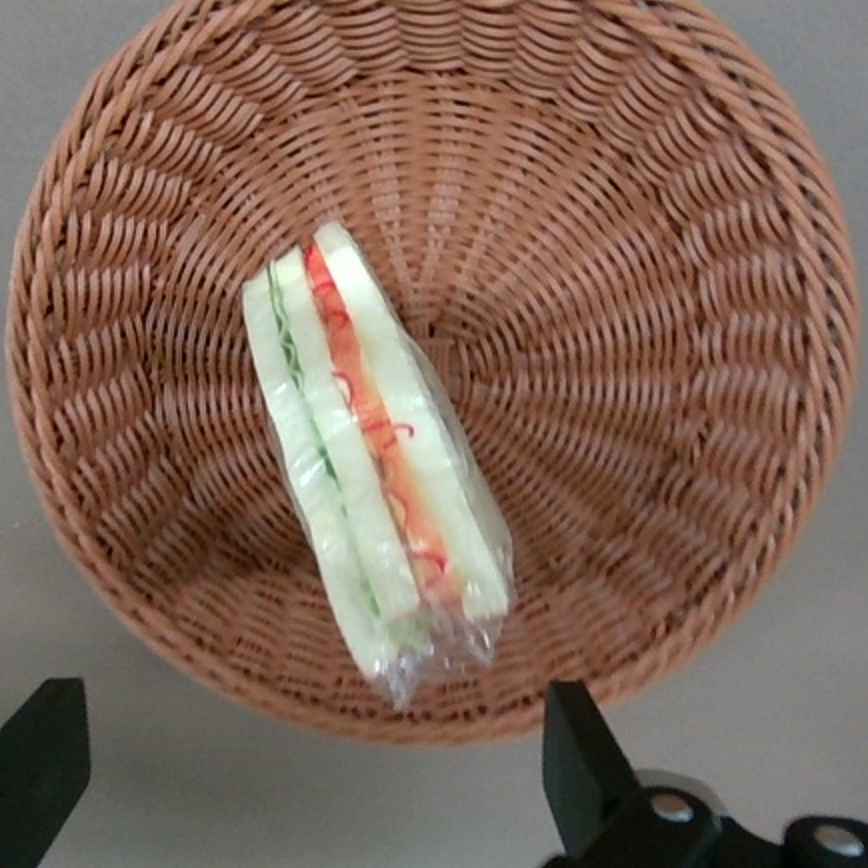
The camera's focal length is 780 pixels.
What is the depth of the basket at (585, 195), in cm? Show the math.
Physical size ≈ 28.7 cm
Edge pixels: (9, 349), (855, 349)
Size in the image = 855 - 9 = 846 px
Depth = focal length * physical size / size in the image = 780 * 28.7 / 846 = 26.5 cm
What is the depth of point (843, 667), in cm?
36.0
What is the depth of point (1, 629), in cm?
36.9
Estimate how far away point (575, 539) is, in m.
0.329
